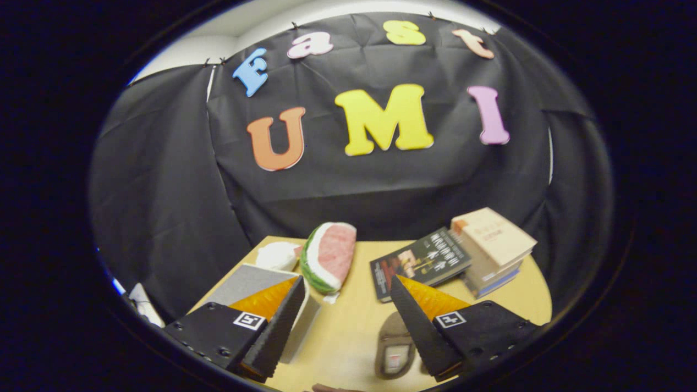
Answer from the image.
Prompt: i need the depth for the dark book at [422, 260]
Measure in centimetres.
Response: about 39.1 cm

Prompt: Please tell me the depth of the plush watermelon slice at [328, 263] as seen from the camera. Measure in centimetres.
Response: about 41.9 cm

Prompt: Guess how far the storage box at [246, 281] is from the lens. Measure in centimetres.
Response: about 28.3 cm

